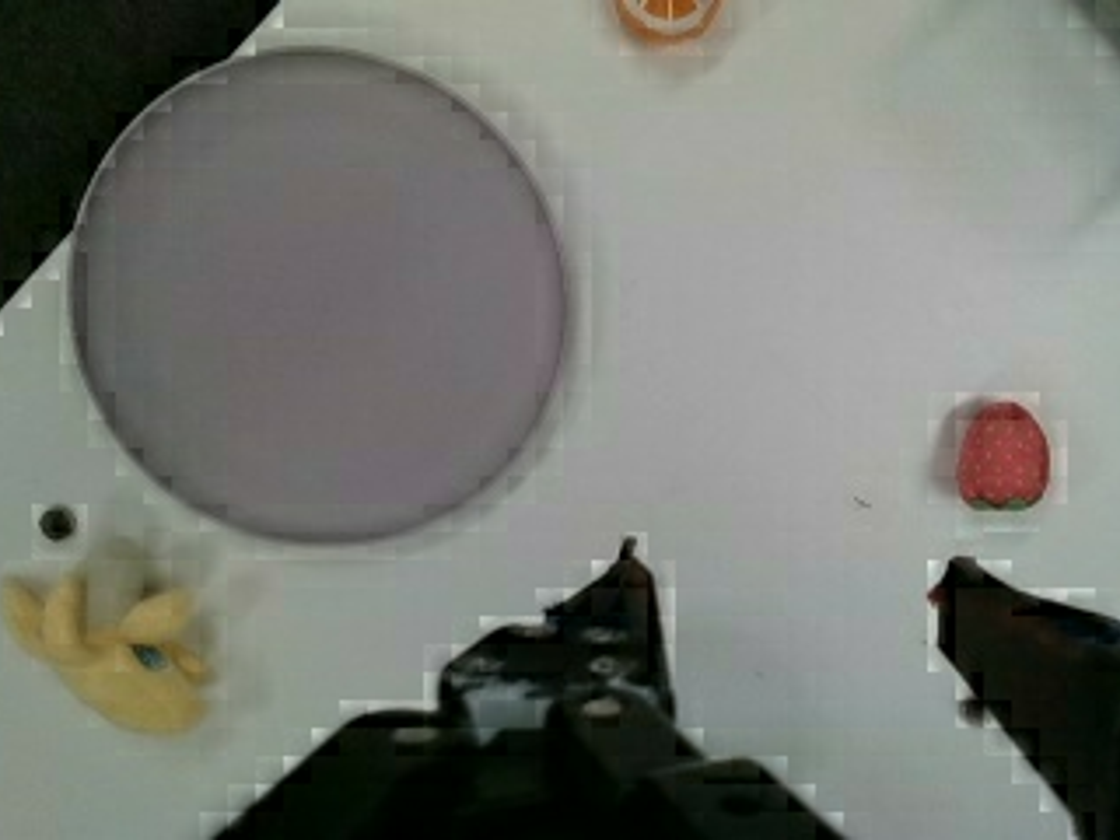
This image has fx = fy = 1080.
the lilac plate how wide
About 23.6 cm.
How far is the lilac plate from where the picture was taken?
About 52.5 cm.
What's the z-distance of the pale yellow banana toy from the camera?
About 52.7 cm.
